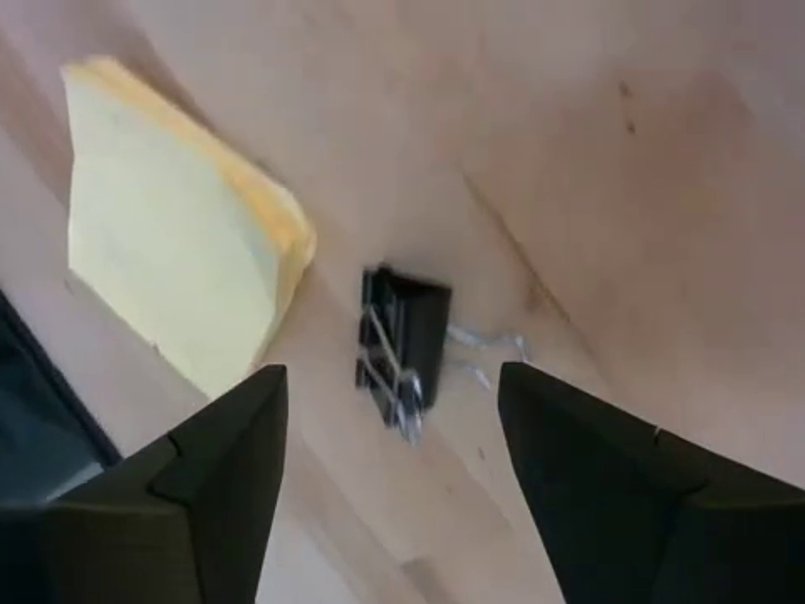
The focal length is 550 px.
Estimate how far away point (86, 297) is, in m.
0.197
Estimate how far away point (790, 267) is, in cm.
9.1
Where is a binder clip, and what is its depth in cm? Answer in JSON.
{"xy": [401, 346], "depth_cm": 12.2}
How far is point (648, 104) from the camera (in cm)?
9.3
